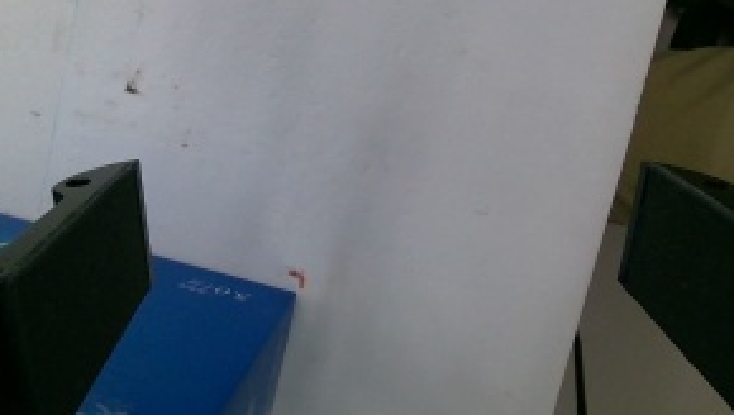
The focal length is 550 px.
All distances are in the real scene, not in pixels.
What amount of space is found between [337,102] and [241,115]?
0.169 ft

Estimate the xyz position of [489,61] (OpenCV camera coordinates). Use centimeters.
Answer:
(6.1, -7.3, 27.6)

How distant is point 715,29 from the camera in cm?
48.1

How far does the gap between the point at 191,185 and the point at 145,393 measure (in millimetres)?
142

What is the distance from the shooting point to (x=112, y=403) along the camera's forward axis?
161 millimetres

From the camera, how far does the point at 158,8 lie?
28.1cm

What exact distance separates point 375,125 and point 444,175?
43mm

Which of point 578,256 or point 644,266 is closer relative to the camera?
point 644,266

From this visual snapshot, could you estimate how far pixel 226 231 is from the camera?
293 mm

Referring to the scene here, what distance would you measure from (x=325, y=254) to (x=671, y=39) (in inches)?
15.66

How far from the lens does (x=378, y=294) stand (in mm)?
292

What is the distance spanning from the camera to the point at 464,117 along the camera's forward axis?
27.9 cm

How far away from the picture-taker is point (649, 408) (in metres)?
0.819

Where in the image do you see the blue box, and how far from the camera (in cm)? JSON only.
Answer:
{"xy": [183, 360], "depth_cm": 19.7}

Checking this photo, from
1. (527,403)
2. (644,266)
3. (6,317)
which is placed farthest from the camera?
(527,403)

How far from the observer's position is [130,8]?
28.2 centimetres

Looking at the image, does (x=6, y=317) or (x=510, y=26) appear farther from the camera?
(x=510, y=26)

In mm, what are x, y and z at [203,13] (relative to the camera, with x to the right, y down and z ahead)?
(-86, -102, 280)
